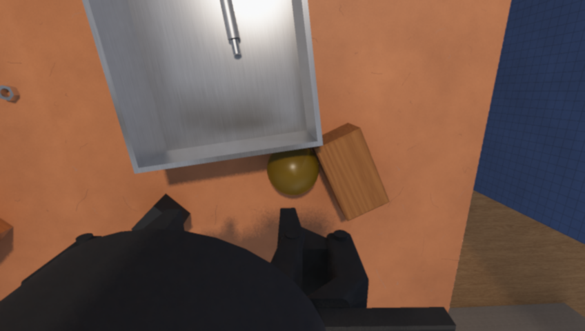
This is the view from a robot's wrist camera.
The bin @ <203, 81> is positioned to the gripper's left.
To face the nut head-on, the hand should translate one hundred seventy-three millimetres left and fifty millimetres up.
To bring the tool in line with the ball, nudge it right.
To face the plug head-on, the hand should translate seventeen millimetres left and ninety-five millimetres up.
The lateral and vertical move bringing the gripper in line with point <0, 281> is two hundred twenty-five millimetres left and one hundred six millimetres down.
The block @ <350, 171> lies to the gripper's right.
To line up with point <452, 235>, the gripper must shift right.
